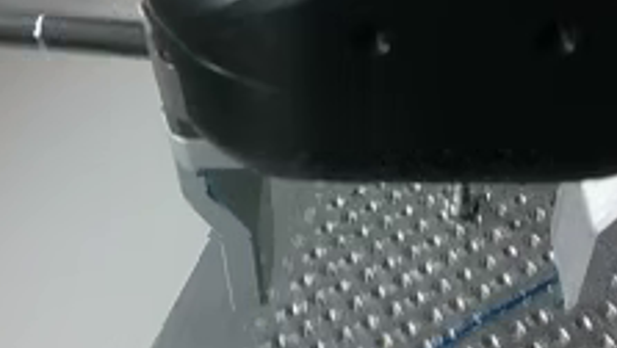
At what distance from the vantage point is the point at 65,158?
1.71 metres

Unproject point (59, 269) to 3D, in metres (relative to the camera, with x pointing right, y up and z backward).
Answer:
(-0.433, -0.167, -1.482)

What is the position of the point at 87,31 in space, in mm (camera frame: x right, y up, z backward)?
(-180, 115, -710)

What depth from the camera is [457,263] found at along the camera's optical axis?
16.66 inches

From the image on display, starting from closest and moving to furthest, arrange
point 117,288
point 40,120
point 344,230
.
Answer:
point 344,230 → point 117,288 → point 40,120

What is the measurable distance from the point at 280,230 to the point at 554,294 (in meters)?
0.15

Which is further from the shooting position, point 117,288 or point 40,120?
point 40,120

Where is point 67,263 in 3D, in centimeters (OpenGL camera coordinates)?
(-42.1, -15.9, -149.1)

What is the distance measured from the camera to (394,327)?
0.40m

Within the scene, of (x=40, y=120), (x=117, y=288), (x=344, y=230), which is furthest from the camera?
(x=40, y=120)

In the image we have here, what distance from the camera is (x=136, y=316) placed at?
4.527ft

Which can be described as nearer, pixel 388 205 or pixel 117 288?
pixel 388 205

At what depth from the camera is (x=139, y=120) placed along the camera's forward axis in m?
1.78

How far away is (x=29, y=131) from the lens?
179.8cm

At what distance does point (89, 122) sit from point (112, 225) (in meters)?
0.33

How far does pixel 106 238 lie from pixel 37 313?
0.608 ft

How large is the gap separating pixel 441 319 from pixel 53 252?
1.23 meters

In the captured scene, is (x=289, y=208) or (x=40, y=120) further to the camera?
(x=40, y=120)

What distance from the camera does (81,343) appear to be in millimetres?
1348

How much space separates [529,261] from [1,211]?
1.39 m

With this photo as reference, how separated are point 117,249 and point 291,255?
111.0 centimetres

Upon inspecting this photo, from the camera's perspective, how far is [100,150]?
171.7cm

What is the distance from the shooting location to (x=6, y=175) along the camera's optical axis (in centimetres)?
170.2
